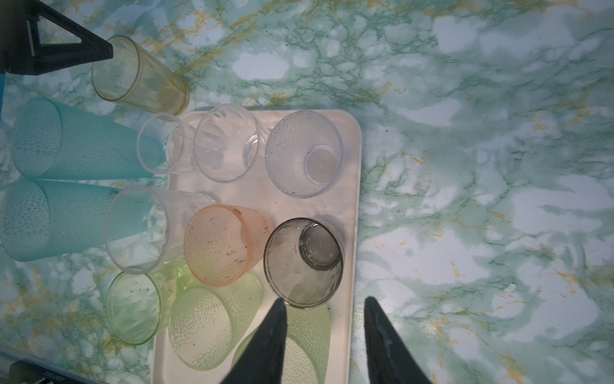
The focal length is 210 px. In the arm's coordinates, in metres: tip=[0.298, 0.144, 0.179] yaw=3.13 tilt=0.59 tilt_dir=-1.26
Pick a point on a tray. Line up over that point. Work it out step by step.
Tray: pixel (252, 191)
Going straight down, the gripper lands at: (343, 259)
Gap right in the image ≈ -0.129 m
Gap up in the image ≈ 0.062 m
Image right, in the arm's axes = (cos(yaw), sin(yaw)) = (cos(3.13), sin(3.13)) = (-1.000, 0.012)
Image up, in the arm's axes = (-sin(yaw), cos(yaw)) = (-0.012, -1.000)
Move = gap right × image right + gap up × image up = -0.129 × (-1.000, 0.012) + 0.062 × (-0.012, -1.000) = (0.128, -0.064) m
Goal = tip + move = (0.298, 0.144) + (0.128, -0.064) = (0.426, 0.080) m
Distance to move = √(0.128² + (-0.064)²) = 0.143 m
Lined up already (within 0.02 m)? 0.143 ≥ 0.02, so no
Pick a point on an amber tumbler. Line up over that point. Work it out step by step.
Amber tumbler: pixel (229, 231)
Going straight down, the gripper lands at: (343, 259)
Gap right in the image ≈ -0.109 m
Gap up in the image ≈ 0.020 m
Image right, in the arm's axes = (cos(yaw), sin(yaw)) = (cos(3.13), sin(3.13)) = (-1.000, 0.012)
Image up, in the arm's axes = (-sin(yaw), cos(yaw)) = (-0.012, -1.000)
Move = gap right × image right + gap up × image up = -0.109 × (-1.000, 0.012) + 0.020 × (-0.012, -1.000) = (0.109, -0.021) m
Goal = tip + move = (0.298, 0.144) + (0.109, -0.021) = (0.407, 0.123) m
Distance to move = √(0.109² + (-0.021)²) = 0.111 m
Lined up already (within 0.02 m)? 0.111 ≥ 0.02, so no
